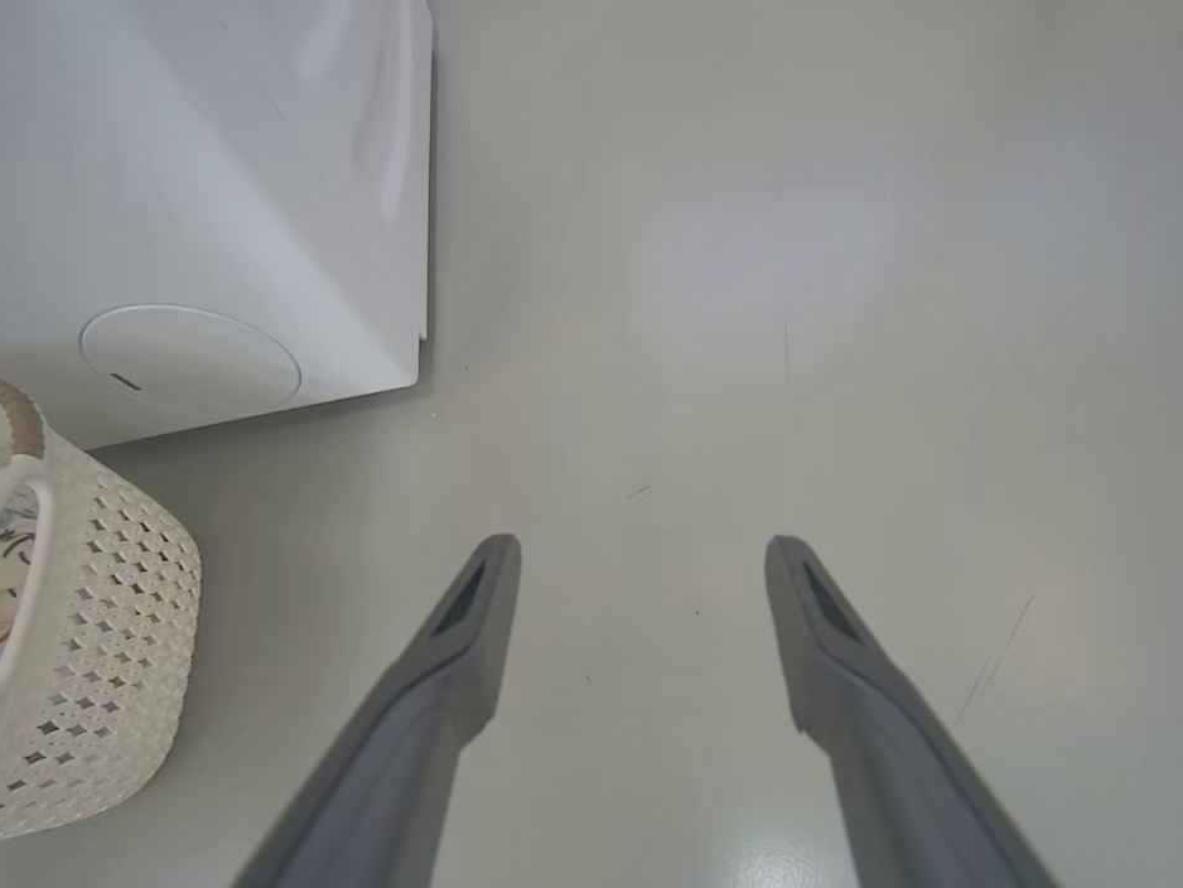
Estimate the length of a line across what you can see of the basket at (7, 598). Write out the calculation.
Physical span ≈ 19.6 cm
Endpoints: (7, 385), (7, 836)
Apparent span = 836 - 385 = 451 px
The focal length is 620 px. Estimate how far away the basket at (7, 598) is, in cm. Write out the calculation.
Depth = focal length · physical span / apparent span = 620 · 19.6 / 451 = 26.9 cm
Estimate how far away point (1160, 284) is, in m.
0.365
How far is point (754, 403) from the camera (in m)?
0.368
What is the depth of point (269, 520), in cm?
38.0
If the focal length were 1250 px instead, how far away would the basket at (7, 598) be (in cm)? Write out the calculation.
Depth = focal length · physical span / apparent span = 1250 · 19.6 / 451 = 54.3 cm
